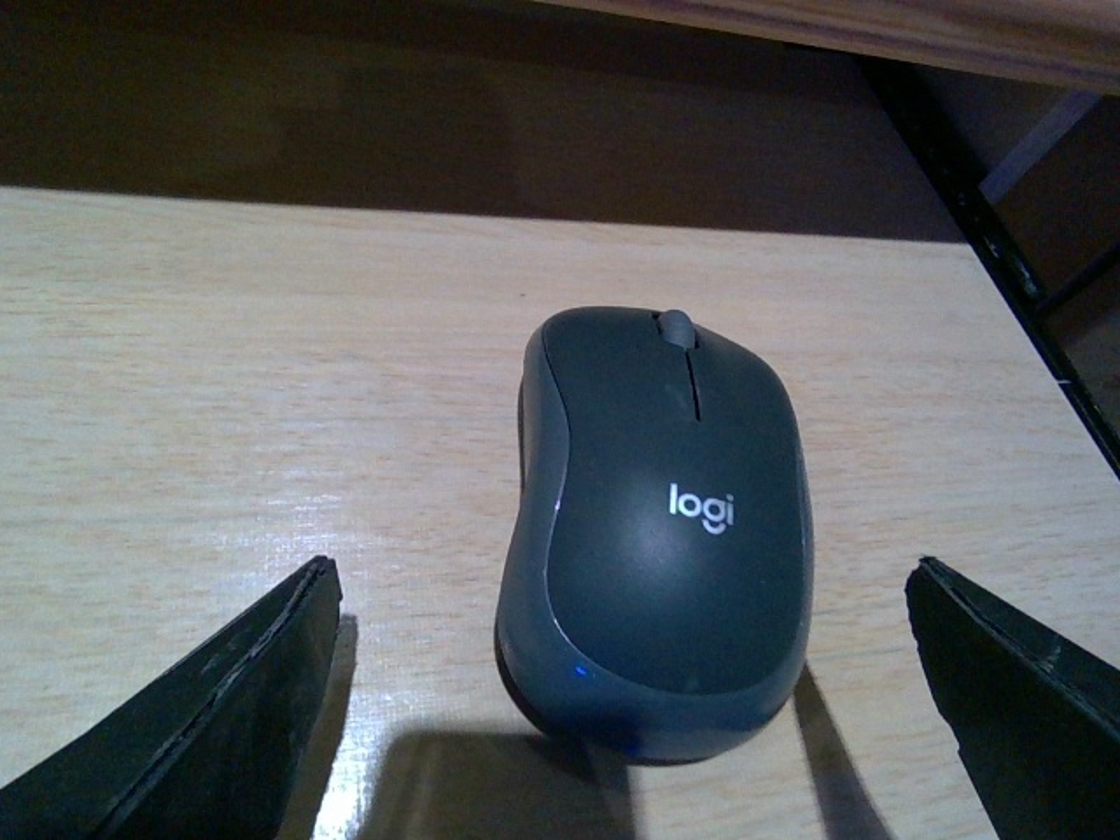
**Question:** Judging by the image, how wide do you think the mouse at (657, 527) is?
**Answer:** 5.1 centimeters

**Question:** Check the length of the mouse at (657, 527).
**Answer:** 8.5 centimeters

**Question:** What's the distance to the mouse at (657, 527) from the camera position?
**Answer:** 10.9 centimeters

